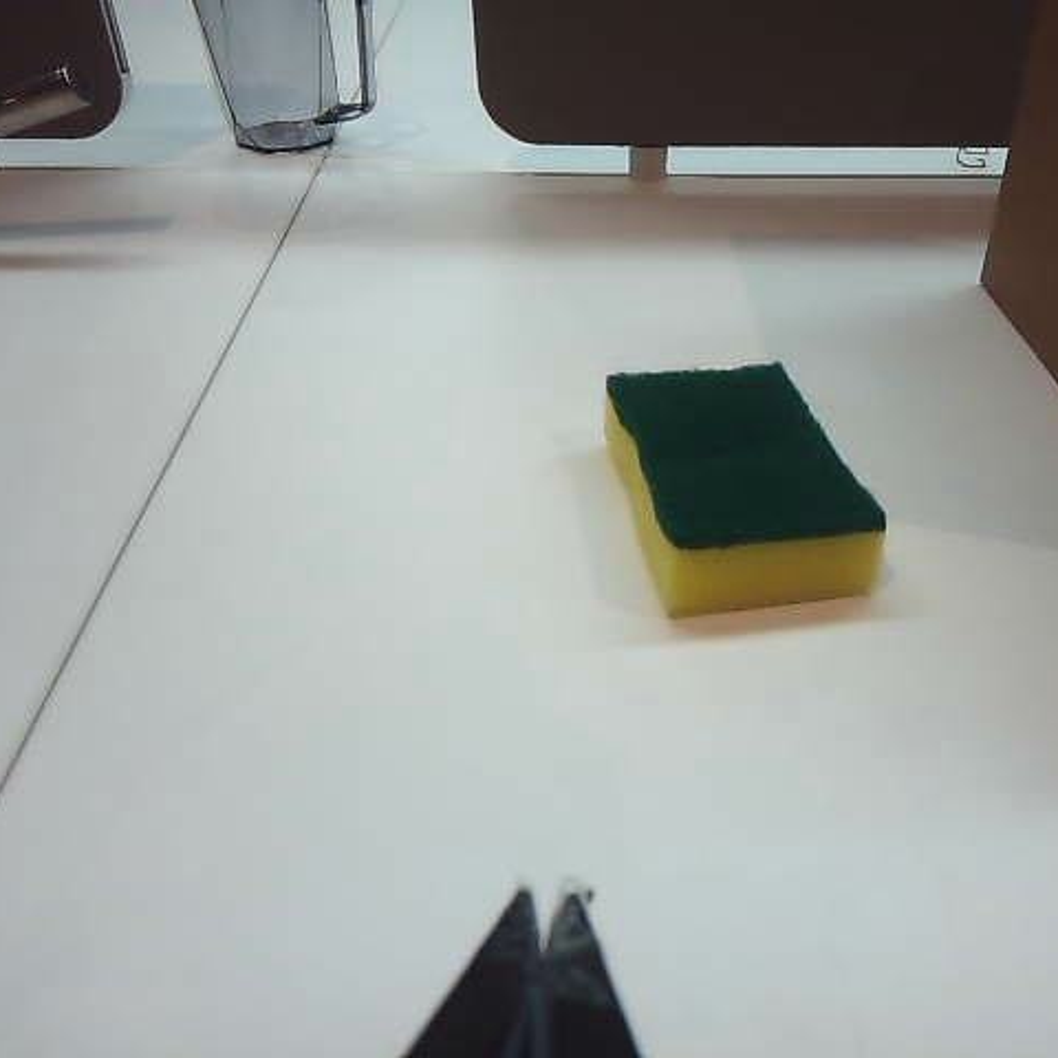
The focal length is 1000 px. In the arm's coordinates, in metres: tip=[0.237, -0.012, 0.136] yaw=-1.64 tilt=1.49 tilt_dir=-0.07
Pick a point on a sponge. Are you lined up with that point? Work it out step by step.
Sponge: pixel (743, 483)
Where the gripper would land if lowered vertically: below the picture
Offset right in the picture ~ 0.039 m
Offset up in the picture ~ 0.216 m
Picture right, in the arm's axes = (cos(yaw), sin(yaw)) = (cos(-1.64), sin(-1.64)) = (-0.069, -0.998)
Picture up, in the arm's axes = (-sin(yaw), cos(yaw)) = (0.998, -0.069)
Move = offset right * picture right + offset up * picture up = 0.039 * (-0.069, -0.998) + 0.216 * (0.998, -0.069) = (0.213, -0.054) m
Goal = tip + move = (0.237, -0.012) + (0.213, -0.054) = (0.450, -0.066) m
Distance to move = sqrt(0.213**2 + (-0.054)**2) = 0.220 m
Lined up (within 0.02 m)? 0.220 >= 0.02, so no
